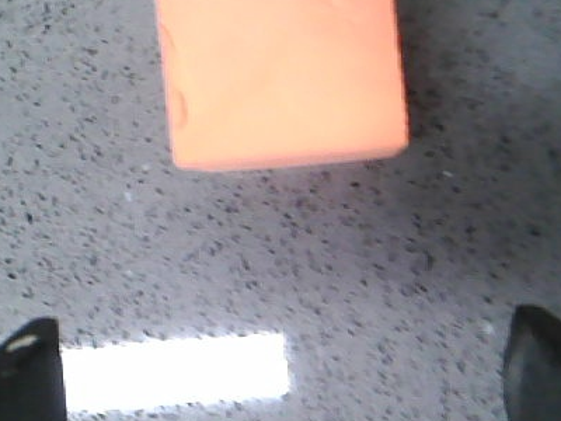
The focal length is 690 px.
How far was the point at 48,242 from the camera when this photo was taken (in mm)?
243

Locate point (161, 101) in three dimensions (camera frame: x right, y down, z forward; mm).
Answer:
(-41, -38, 240)

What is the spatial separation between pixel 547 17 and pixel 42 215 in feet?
0.607

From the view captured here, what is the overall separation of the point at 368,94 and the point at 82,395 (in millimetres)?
147

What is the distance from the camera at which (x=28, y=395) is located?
0.098m

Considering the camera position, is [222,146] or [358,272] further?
[358,272]

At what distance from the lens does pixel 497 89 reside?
0.230 meters

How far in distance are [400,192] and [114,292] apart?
0.342 ft

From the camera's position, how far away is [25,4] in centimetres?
24.3

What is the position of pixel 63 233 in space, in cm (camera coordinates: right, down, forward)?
(-7.6, 0.8, 24.3)

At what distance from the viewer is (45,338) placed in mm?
104

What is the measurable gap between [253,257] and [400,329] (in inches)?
2.16

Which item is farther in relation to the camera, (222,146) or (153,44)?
(153,44)

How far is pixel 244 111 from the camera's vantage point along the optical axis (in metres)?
0.176

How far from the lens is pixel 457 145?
231 millimetres

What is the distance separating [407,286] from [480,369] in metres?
0.036

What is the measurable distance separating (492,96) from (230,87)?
100mm

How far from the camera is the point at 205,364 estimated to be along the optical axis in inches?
9.42

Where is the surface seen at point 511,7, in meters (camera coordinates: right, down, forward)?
(0.077, -0.068, 0.229)

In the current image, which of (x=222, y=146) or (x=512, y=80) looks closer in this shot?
(x=222, y=146)

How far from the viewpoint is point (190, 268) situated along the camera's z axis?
0.239 m
